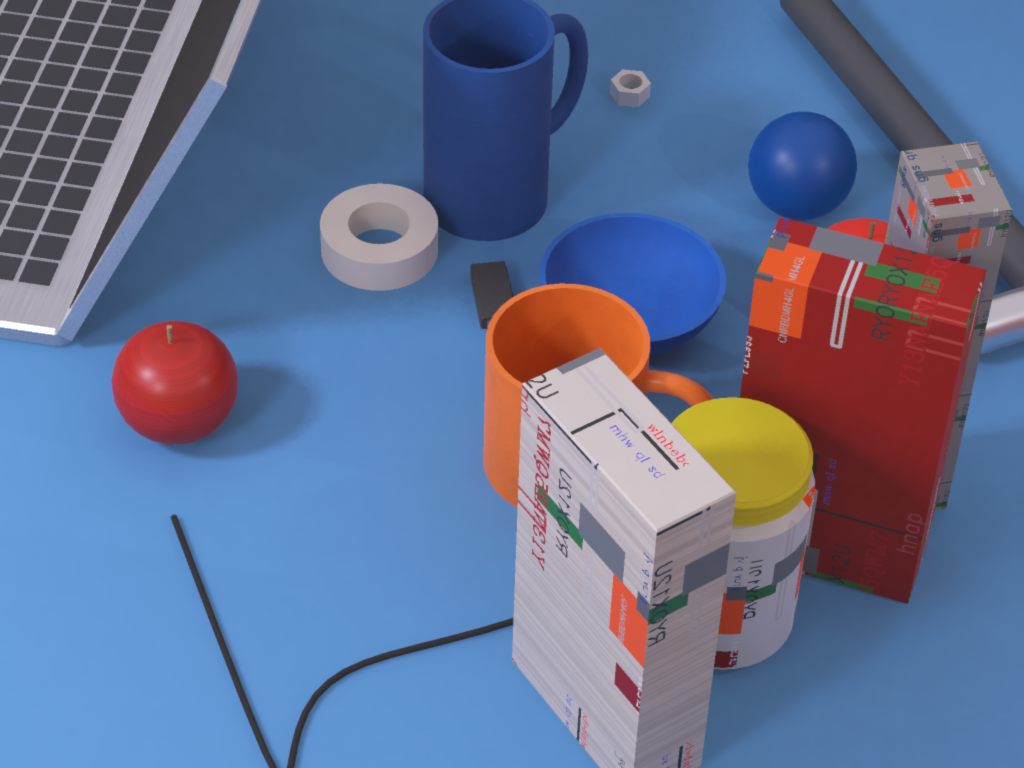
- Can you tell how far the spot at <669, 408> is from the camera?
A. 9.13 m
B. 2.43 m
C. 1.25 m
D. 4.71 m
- C
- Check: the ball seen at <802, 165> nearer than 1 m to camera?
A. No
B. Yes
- A
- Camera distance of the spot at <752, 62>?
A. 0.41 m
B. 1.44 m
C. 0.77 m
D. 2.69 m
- B
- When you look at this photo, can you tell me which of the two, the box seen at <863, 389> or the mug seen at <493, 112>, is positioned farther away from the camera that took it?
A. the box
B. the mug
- B
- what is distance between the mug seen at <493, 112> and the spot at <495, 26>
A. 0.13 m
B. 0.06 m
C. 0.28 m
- B
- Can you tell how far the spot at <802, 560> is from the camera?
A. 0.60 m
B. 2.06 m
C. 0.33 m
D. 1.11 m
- D
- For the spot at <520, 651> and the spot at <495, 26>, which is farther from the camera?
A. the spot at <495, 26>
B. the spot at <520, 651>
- A
